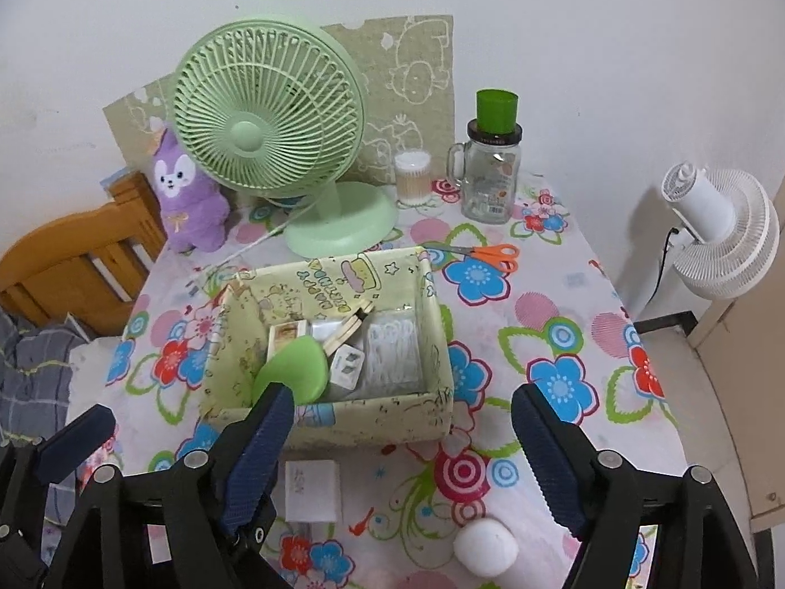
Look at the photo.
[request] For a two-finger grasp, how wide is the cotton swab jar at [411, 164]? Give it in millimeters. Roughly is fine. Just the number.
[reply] 51
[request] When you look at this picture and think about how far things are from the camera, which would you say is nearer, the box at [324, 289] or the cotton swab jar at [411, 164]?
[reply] box
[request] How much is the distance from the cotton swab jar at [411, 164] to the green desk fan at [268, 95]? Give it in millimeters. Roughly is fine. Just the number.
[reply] 263
